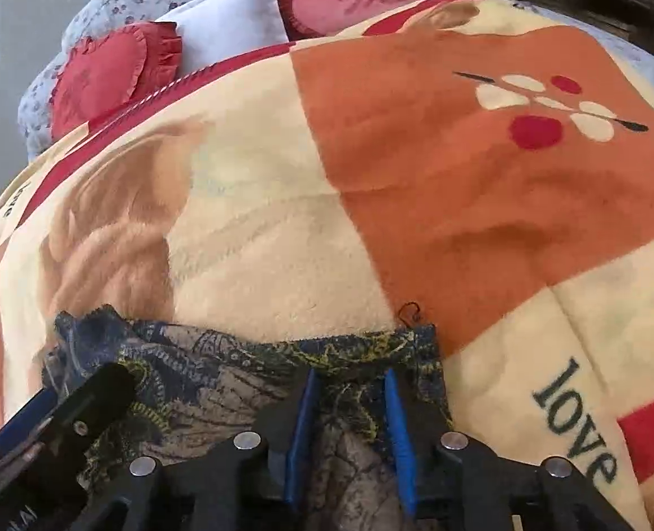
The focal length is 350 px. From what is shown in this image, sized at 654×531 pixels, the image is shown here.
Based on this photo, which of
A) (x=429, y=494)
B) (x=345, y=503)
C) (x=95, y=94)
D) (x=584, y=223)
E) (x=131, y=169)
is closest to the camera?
(x=429, y=494)

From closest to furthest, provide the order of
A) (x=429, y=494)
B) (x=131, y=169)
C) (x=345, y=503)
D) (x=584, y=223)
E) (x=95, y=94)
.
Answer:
(x=429, y=494)
(x=345, y=503)
(x=584, y=223)
(x=131, y=169)
(x=95, y=94)

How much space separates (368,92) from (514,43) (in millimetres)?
192

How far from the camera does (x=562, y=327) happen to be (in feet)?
0.41

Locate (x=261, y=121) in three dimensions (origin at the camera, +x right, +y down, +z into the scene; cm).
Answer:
(-3.9, -8.4, 18.9)

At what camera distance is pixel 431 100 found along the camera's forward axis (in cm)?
18.5

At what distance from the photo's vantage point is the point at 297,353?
0.393 ft

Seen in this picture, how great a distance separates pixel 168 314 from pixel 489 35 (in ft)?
1.14

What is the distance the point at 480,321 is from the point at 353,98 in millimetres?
146

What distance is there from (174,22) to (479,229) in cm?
72.5

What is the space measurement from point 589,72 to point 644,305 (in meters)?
0.24

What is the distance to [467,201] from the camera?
0.16 m

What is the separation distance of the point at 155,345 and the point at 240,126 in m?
0.13

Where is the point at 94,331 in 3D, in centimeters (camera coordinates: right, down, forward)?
(-11.5, 3.0, 14.1)

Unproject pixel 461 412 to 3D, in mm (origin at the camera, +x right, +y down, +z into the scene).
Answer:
(48, 52, 110)

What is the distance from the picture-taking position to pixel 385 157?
0.580ft

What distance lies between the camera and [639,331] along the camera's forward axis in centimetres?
11.7

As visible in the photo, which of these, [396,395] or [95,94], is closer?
[396,395]

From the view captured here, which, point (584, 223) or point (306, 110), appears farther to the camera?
point (306, 110)

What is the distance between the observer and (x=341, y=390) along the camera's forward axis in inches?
4.43

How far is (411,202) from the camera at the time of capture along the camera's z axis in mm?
164

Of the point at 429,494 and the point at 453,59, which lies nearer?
the point at 429,494

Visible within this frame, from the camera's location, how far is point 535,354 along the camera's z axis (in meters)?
0.12
